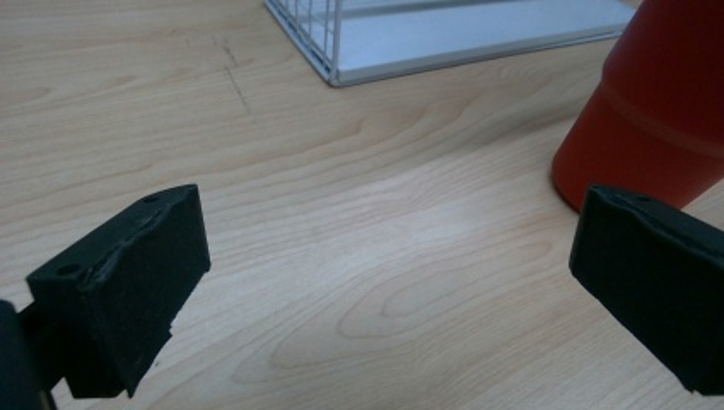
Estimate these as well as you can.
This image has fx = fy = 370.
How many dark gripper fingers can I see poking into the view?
Two dark gripper fingers are visible, one on each side.
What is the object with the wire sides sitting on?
It is sitting on a light surface with a wood-grain pattern.
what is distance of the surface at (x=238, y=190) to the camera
8.2 inches.
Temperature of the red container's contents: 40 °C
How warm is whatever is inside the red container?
The contents of the red container are at 40 °C.
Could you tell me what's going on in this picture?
A gripper with two black fingers is open above a light wood-grain surface. A red, rounded container is partly visible at the right, and a pale wire-sided object with a flat base stands at the top. The area between the fingers is empty.
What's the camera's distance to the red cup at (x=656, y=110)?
6.6 inches.
